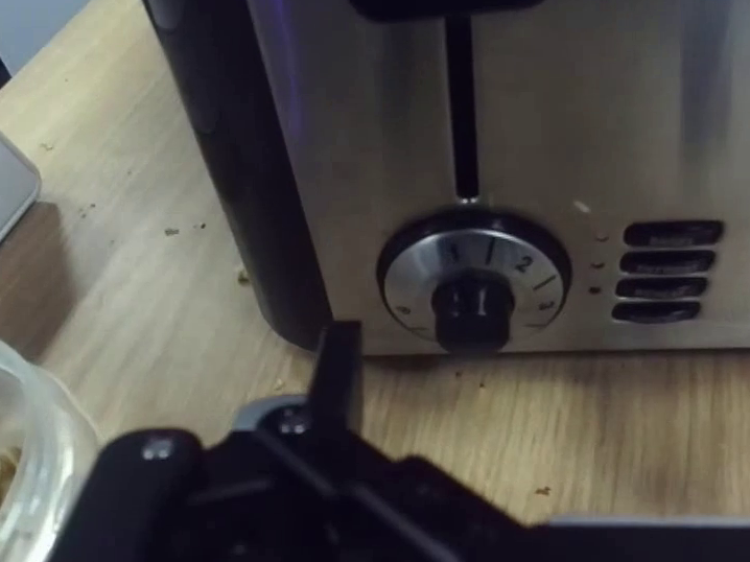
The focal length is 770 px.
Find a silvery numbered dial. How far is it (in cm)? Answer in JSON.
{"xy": [471, 271], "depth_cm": 18.8}
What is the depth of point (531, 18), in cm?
14.5
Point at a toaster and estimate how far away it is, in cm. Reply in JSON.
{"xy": [611, 114], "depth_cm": 16.3}
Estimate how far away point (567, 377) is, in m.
0.23
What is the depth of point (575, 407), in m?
0.23
